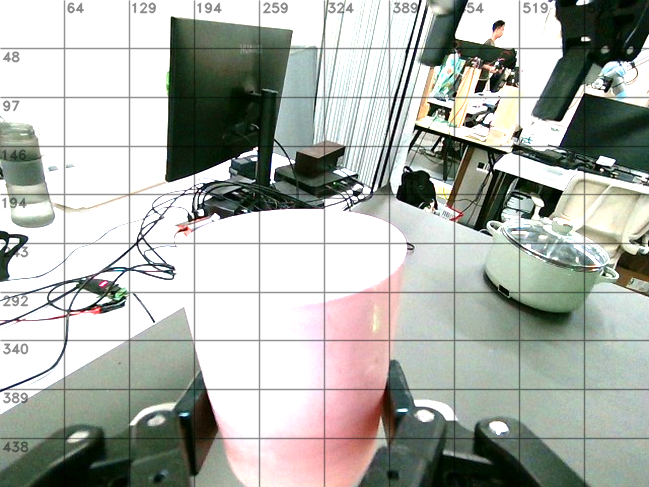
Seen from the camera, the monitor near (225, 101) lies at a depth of 0.90 m.
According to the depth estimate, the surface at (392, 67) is 2.23 m from the camera.
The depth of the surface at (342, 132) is 2.55 m.
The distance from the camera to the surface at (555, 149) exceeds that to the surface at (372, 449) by 2.19 m.
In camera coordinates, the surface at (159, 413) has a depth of 0.12 m.
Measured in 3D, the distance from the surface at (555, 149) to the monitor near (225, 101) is 2.16 m.
